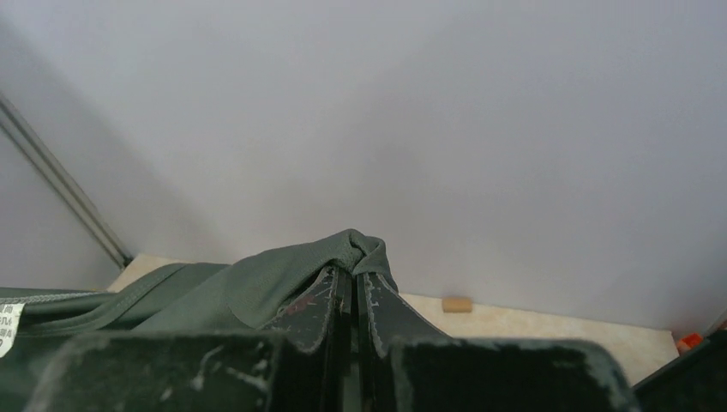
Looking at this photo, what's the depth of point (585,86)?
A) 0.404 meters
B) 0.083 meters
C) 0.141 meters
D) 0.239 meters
A) 0.404 meters

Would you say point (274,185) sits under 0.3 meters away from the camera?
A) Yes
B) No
B) No

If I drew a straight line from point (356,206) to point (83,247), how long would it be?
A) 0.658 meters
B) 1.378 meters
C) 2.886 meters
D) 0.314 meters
A) 0.658 meters

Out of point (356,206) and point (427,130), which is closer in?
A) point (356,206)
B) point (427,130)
B) point (427,130)

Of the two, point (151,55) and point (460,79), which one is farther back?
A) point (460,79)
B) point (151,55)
B) point (151,55)

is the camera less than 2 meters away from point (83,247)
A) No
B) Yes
B) Yes

